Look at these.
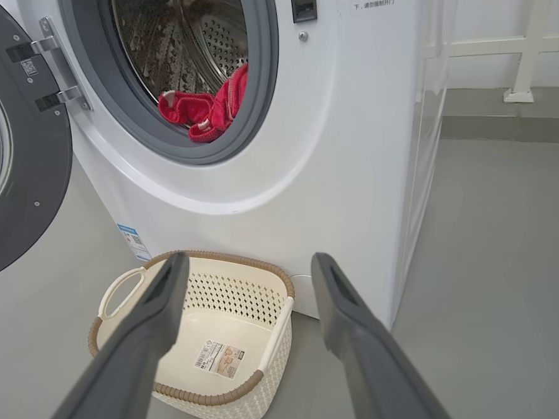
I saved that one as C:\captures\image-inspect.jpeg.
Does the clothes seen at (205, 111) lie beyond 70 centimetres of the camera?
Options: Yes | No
No
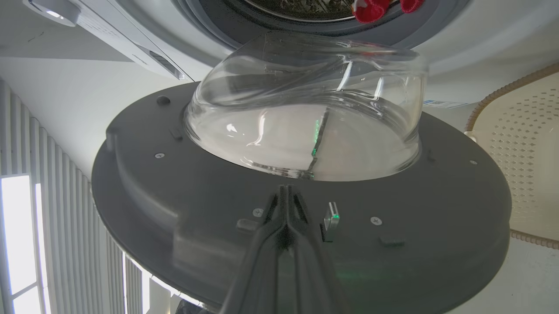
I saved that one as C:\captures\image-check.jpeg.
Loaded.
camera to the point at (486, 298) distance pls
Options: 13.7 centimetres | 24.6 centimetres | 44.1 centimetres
44.1 centimetres
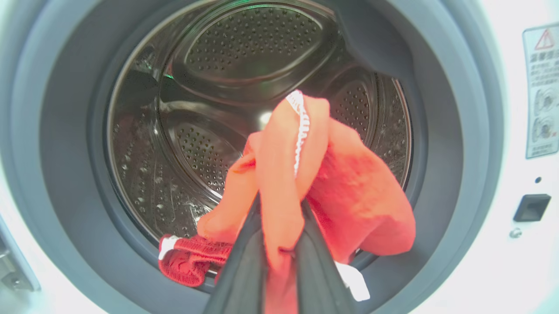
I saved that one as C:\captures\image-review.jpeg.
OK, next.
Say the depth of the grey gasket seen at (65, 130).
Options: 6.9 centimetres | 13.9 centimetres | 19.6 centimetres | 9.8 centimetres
13.9 centimetres
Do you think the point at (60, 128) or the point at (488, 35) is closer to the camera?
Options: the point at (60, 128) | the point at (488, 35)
the point at (488, 35)
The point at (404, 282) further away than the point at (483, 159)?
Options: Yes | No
Yes
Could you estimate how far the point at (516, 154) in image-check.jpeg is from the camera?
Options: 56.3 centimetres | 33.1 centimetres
33.1 centimetres
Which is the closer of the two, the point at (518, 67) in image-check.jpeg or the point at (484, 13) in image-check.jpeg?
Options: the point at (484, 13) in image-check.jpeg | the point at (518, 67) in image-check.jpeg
the point at (484, 13) in image-check.jpeg
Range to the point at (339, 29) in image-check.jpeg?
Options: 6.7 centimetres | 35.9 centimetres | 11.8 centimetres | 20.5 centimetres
35.9 centimetres
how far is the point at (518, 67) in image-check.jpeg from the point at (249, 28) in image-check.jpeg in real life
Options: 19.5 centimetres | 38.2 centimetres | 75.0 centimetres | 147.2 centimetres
38.2 centimetres
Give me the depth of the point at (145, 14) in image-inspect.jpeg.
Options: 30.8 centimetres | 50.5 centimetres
50.5 centimetres
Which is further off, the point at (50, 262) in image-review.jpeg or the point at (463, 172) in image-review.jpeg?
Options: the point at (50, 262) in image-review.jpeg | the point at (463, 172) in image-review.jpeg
the point at (50, 262) in image-review.jpeg
